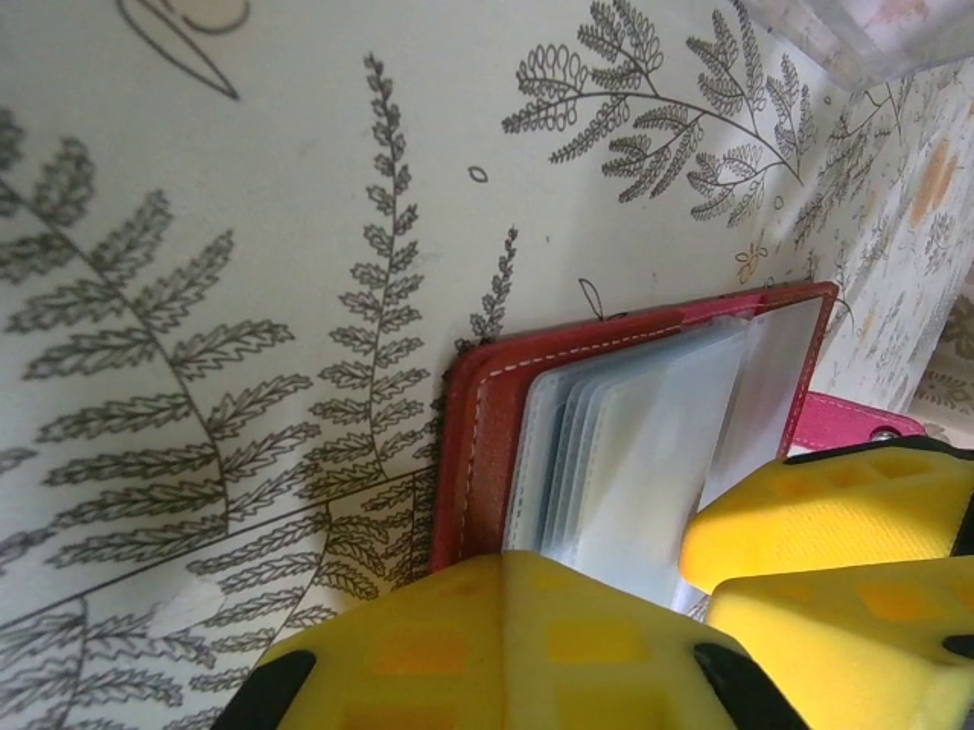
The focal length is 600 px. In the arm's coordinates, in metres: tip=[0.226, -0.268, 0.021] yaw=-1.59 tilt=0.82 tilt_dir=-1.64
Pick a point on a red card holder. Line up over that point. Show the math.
Red card holder: at (492, 376)
Going straight down, the gripper lands at: (471, 560)
Offset right in the image ≈ 0.001 m
Offset up in the image ≈ 0.036 m
Image right, in the arm's axes = (cos(yaw), sin(yaw)) = (cos(-1.59), sin(-1.59)) = (-0.019, -1.000)
Image up, in the arm's axes = (-sin(yaw), cos(yaw)) = (1.000, -0.019)
Move = offset right · image right + offset up · image up = 0.001 · (-0.019, -1.000) + 0.036 · (1.000, -0.019) = (0.036, -0.002) m
Target = tip + move = (0.226, -0.268) + (0.036, -0.002) = (0.262, -0.270) m
Distance to move = √(0.036² + (-0.002)²) = 0.036 m
Lined up before moving (within 0.02 m)? 0.036 ≥ 0.02, so no
